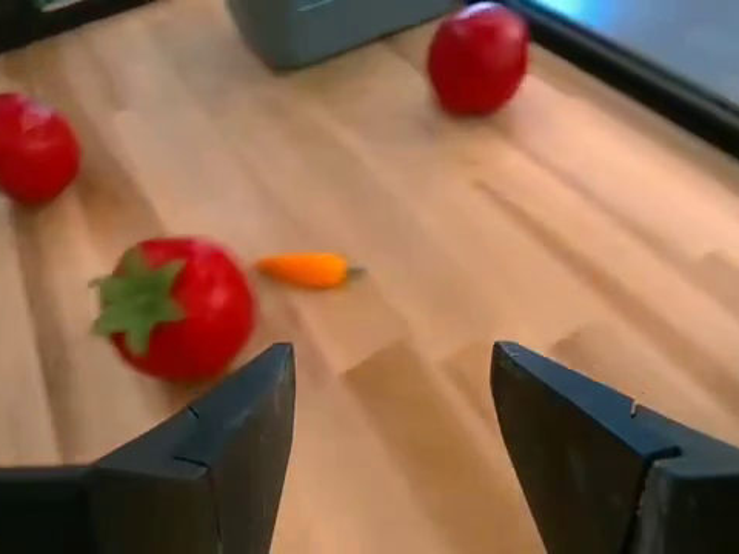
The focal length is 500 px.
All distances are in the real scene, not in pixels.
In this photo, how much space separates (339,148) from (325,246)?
88 mm

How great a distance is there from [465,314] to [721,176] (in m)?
0.18

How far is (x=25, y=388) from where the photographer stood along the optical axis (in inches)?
9.72

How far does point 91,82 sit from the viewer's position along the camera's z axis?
41.9 cm

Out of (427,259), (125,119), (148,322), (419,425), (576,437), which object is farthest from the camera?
(125,119)

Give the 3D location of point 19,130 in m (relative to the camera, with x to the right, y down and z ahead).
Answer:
(-0.212, -0.089, 0.293)

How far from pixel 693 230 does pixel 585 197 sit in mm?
59

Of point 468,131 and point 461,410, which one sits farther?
point 468,131

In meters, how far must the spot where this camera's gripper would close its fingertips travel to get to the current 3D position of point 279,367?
0.03

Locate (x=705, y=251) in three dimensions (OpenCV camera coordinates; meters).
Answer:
(0.180, -0.014, 0.270)

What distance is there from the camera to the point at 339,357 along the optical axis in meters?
0.25

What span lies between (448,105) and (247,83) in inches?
6.56

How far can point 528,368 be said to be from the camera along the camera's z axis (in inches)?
3.55

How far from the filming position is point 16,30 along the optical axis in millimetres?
458

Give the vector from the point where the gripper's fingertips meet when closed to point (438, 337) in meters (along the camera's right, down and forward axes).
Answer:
(0.027, 0.011, 0.141)

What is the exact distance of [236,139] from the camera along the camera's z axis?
0.36 meters

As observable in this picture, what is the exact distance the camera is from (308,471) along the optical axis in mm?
215

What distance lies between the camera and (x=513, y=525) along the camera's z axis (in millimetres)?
197

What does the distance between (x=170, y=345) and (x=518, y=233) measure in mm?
194

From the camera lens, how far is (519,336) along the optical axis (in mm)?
247

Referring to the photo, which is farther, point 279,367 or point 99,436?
point 99,436

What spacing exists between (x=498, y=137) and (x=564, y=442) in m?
0.29

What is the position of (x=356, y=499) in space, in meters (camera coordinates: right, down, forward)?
(-0.006, 0.093, 0.207)

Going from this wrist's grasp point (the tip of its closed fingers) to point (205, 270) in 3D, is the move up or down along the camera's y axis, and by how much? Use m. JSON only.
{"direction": "up", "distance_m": 0.022}

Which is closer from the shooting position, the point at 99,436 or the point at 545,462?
the point at 545,462

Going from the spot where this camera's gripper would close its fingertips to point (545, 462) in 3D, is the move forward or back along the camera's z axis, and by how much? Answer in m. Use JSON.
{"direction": "back", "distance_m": 0.026}

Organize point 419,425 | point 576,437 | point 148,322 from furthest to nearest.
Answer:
point 419,425 > point 148,322 > point 576,437
